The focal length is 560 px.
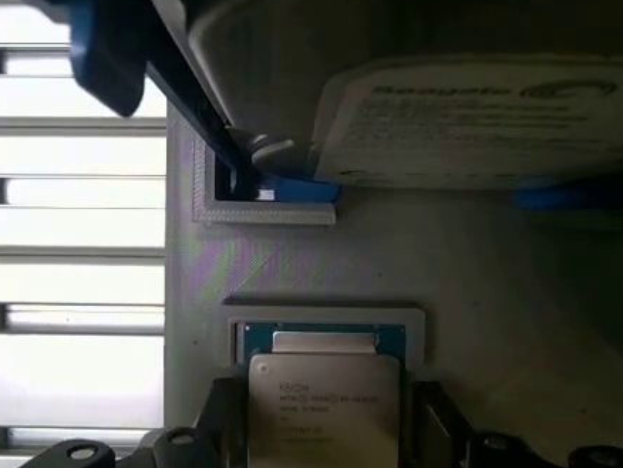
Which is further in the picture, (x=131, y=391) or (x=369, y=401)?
(x=131, y=391)

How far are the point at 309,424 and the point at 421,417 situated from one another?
0.031m

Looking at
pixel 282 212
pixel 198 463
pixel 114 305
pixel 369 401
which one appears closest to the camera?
pixel 198 463

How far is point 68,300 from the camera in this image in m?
0.172

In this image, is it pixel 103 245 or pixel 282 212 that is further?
pixel 103 245

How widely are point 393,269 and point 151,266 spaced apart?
0.074m

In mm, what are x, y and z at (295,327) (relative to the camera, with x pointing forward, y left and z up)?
(157, 5, -26)

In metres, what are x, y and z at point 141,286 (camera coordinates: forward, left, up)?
(0.172, 0.053, -0.016)

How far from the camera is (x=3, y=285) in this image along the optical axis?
171 millimetres

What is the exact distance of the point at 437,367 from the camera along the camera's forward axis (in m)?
0.168

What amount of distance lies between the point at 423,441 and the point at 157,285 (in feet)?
0.295

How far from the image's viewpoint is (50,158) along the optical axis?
0.558ft

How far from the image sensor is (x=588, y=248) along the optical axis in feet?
0.553

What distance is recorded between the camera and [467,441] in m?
0.112

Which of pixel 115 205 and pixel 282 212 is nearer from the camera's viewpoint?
pixel 282 212

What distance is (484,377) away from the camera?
169 mm

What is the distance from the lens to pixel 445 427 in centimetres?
12.1

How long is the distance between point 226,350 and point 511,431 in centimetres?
8.9

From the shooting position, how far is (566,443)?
6.72 inches

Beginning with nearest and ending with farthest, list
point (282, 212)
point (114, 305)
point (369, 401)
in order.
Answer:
point (282, 212) → point (369, 401) → point (114, 305)

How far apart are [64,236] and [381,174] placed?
0.344ft

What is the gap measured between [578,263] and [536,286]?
14 mm

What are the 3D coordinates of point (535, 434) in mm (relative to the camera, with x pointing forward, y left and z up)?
(170, -67, -60)
